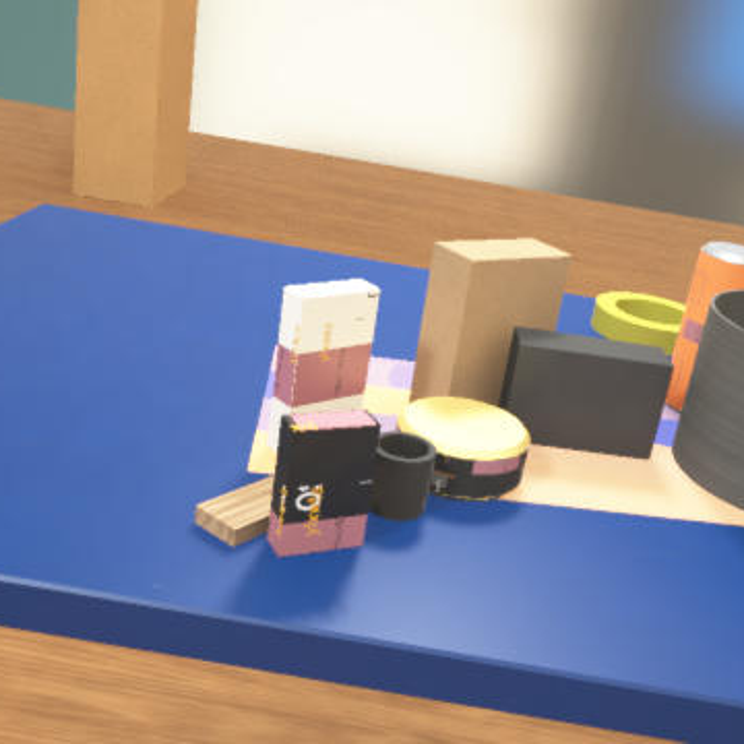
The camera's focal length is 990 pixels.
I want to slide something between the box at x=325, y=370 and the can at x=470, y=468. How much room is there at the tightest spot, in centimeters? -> 2.6 centimetres.
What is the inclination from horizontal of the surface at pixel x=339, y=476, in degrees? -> 90°.
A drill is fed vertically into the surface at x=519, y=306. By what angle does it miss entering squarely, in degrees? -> 90°.
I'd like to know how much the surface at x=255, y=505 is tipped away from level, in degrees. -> 0°.
